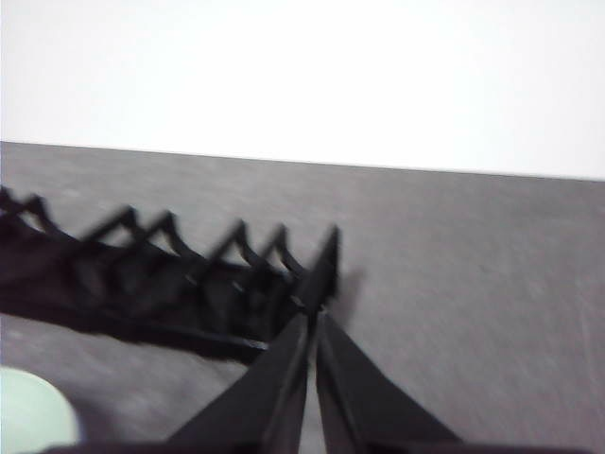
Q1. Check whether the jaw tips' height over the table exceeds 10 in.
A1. No.

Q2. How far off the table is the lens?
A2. About 10.5 in.

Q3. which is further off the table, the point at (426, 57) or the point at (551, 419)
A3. The point at (426, 57).

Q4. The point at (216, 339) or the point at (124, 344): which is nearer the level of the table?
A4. The point at (124, 344).

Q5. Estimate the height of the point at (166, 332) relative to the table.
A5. About 0.6 in.

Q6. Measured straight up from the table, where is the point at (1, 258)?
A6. About 1.3 in.

